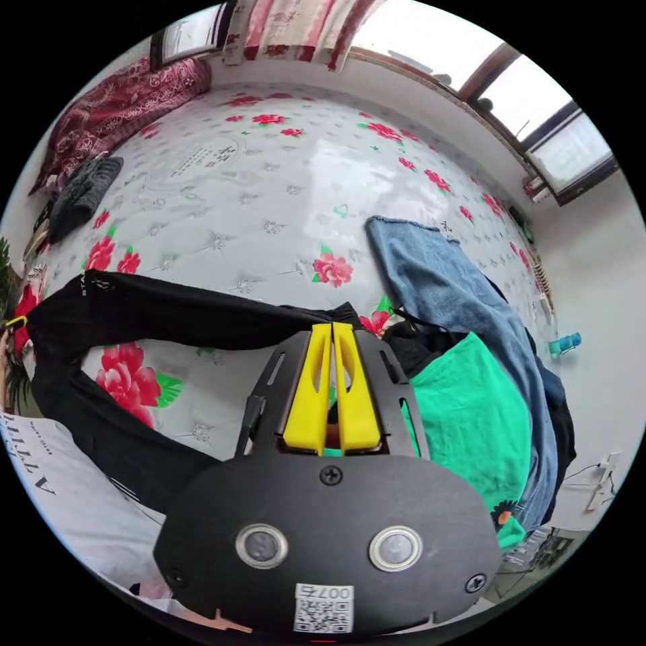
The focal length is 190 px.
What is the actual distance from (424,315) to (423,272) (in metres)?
0.10

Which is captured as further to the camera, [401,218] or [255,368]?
[401,218]

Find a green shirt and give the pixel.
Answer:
(471, 417)

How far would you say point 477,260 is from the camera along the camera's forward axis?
573 mm

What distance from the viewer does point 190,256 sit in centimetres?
34.9

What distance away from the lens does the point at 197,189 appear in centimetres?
37.9

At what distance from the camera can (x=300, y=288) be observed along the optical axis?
15.34 inches

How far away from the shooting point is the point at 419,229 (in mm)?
486

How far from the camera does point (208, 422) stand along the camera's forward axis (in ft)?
0.99

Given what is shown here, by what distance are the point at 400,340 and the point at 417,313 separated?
0.10m

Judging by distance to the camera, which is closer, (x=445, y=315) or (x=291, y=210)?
(x=445, y=315)

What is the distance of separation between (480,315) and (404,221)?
1.107 feet

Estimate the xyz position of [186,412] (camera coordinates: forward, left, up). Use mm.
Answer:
(293, 273, -163)

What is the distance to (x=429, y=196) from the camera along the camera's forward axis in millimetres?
576

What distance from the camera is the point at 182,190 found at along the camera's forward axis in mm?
369

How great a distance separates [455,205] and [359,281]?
0.72 meters

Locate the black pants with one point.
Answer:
(175, 313)

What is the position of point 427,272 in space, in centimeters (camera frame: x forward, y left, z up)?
(38.6, -23.9, 13.0)
